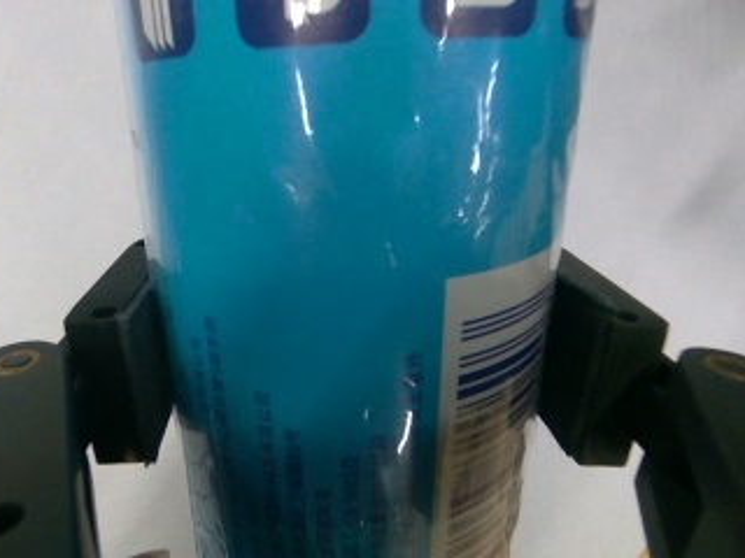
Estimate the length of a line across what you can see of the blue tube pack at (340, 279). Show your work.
Physical size ≈ 5.6 cm
Endpoints: (159, 279), (550, 279)
Size in pixels = 550 - 159 = 391 px
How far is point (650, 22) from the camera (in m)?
0.179
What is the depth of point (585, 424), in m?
0.081
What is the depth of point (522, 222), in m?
0.064
